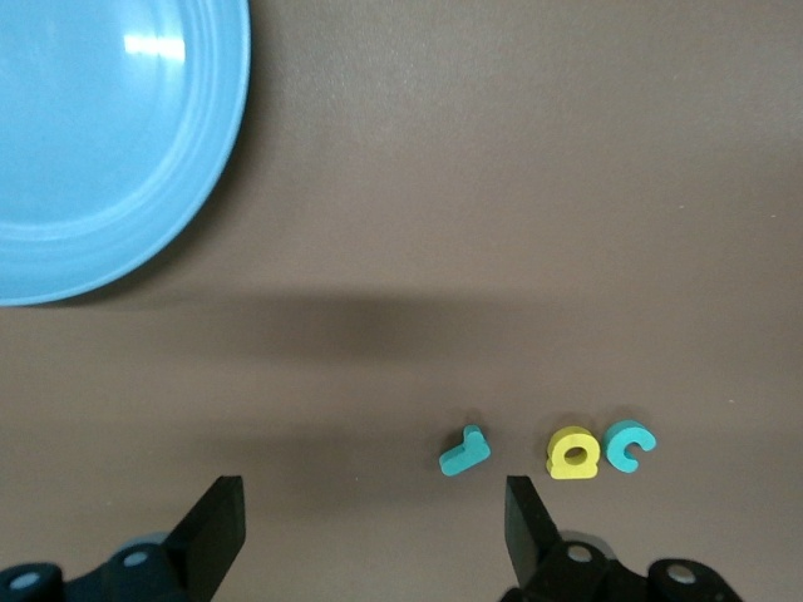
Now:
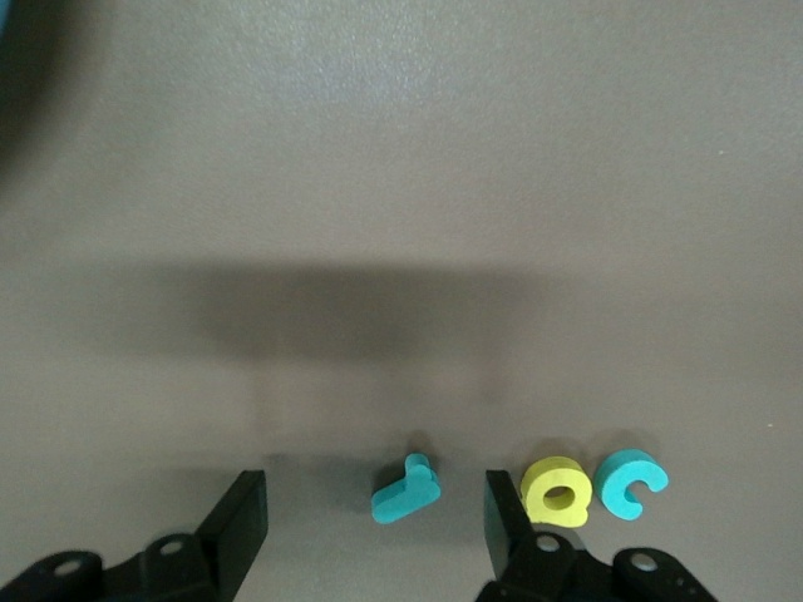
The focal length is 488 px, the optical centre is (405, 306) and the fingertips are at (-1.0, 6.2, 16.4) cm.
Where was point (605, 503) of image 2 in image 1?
[610, 460]
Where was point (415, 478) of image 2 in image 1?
[472, 442]
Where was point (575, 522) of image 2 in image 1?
[588, 474]
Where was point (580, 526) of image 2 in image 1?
[592, 477]
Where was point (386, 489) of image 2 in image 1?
[450, 451]
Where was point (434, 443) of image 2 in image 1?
[484, 417]
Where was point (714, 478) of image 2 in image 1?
[691, 441]
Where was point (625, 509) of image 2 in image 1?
[625, 464]
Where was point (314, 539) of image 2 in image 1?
[396, 490]
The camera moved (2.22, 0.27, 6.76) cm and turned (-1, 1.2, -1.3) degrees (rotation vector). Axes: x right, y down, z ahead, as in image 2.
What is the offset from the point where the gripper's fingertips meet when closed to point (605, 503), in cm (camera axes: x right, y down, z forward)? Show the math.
Match in image 1: (610, 460)
Lens distortion: small
Without the rotation = (610, 460) rotated by (1, -1.2, 1.3) degrees = (594, 454)
Parallax in y = 454 - 503 = -49 px
Pixels from centre = 454 - 306 = 148 px
Depth = (focal length * move down - pixels from centre * move ahead) / parallax = (488 * 0.27 - 148 * 6.76) / (-49) = (131.76 - 1000.48) / (-49) = -868.72 / (-49) = 17.7 cm
Right of the camera = (x - centre x) * depth / focal length = (605 - 405) * 17.7 / 488 = 7.3 cm
Down from the camera = (y - centre y) * depth / focal length = (503 - 306) * 17.7 / 488 = 7.1 cm
From the fingertips = (right, down, depth) - fingertips = (7.3, 7.1, 17.7) - (-1.0, 6.2, 16.4) = (8.3, 0.9, 1.3) cm
Is that point where the fingertips would close? no
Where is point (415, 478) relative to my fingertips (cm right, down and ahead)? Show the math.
Match in image 1: (472, 442)
Lens distortion: small
Without the rotation = (472, 442) rotated by (1, -1.2, 1.3) degrees = (458, 434)
Parallax in y = 434 - 478 = -44 px
Pixels from centre = 434 - 306 = 128 px
Depth = (focal length * move down - pixels from centre * move ahead) / parallax = (488 * 0.27 - 128 * 6.76) / (-44) = (131.76 - 865.28) / (-44) = -733.52 / (-44) = 16.7 cm
Right of the camera = (x - centre x) * depth / focal length = (415 - 405) * 16.7 / 488 = 0.3 cm
Down from the camera = (y - centre y) * depth / focal length = (478 - 306) * 16.7 / 488 = 5.9 cm
From the fingertips = (right, down, depth) - fingertips = (0.3, 5.9, 16.7) - (-1.0, 6.2, 16.4) = (1.3, -0.3, 0.3) cm
Is that point where the fingertips would close? yes
